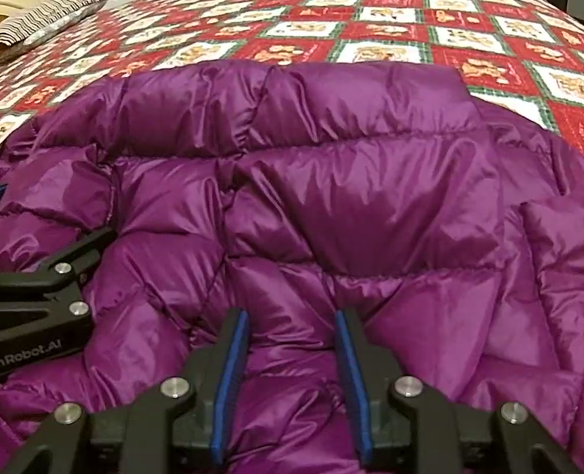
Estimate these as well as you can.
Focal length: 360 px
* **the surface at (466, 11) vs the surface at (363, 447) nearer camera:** surface at (363, 447)
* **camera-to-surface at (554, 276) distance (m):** 0.10
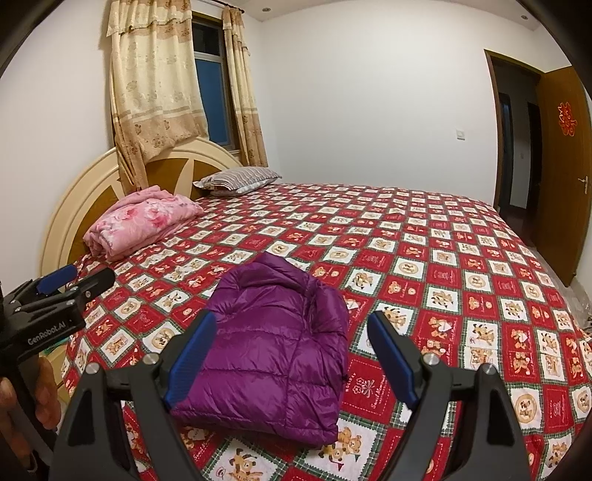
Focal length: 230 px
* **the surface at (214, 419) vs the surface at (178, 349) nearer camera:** surface at (178, 349)
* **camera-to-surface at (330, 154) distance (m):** 2.20
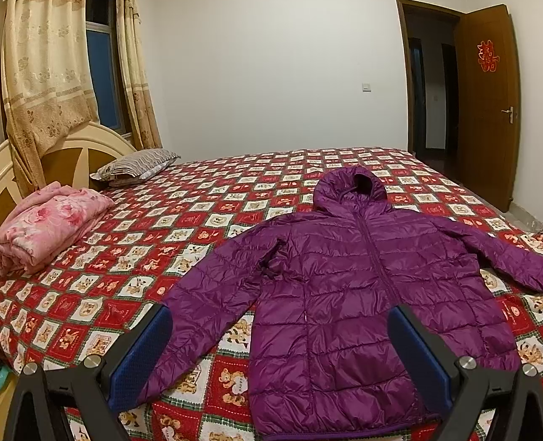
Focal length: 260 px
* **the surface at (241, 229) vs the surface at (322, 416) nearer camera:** surface at (322, 416)
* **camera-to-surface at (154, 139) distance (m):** 2.00
